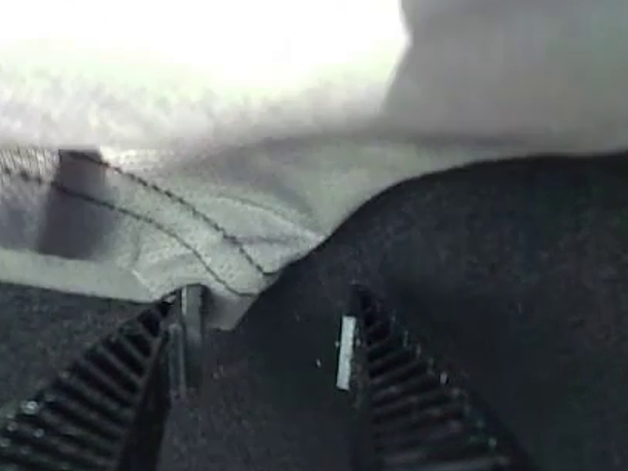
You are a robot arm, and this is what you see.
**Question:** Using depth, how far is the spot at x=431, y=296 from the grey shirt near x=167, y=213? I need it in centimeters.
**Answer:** Close to 5.9 cm.

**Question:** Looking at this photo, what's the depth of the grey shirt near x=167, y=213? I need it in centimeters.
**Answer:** About 12.8 cm.

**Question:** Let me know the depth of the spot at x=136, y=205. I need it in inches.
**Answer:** 5.0 in.

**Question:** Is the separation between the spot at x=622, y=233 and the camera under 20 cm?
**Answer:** Yes.

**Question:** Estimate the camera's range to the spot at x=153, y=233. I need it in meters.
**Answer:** Approximately 0.129 m.

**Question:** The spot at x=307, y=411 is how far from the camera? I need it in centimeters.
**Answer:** I'd say 16.8 cm.

